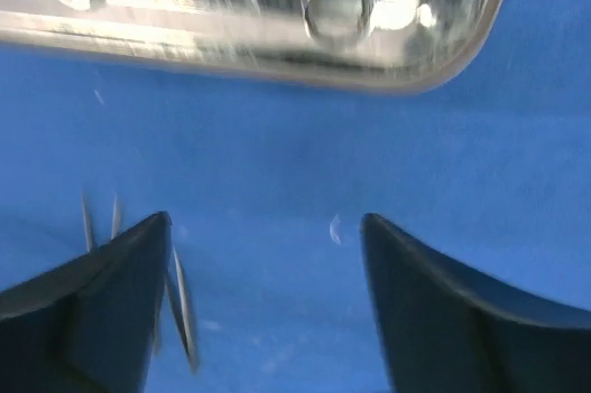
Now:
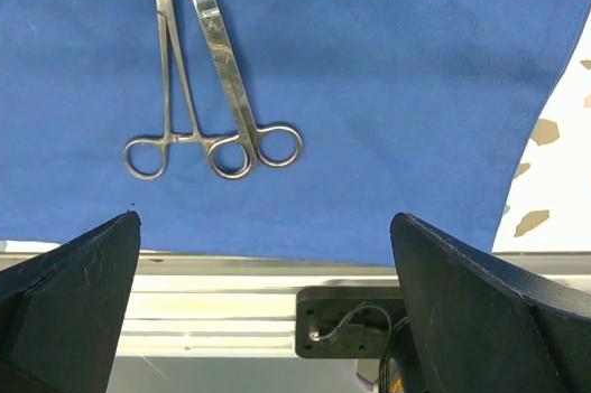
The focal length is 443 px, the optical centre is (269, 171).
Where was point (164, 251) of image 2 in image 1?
out of view
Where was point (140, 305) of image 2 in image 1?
out of view
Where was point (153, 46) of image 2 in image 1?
hidden
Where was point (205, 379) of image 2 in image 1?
out of view
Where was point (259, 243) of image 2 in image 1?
out of view
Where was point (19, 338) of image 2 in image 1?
on the gripper
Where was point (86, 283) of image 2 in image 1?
on the gripper
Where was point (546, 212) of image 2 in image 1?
out of view
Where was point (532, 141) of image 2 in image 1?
out of view
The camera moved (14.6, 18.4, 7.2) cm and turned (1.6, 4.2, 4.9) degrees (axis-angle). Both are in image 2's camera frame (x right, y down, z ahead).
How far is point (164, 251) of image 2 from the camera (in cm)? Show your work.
Same point in image 1: out of view, so can't triangulate
Depth by eye ≈ 29.9 cm
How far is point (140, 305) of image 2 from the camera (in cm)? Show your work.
Same point in image 1: out of view, so can't triangulate
Depth by eye ≈ 32.6 cm
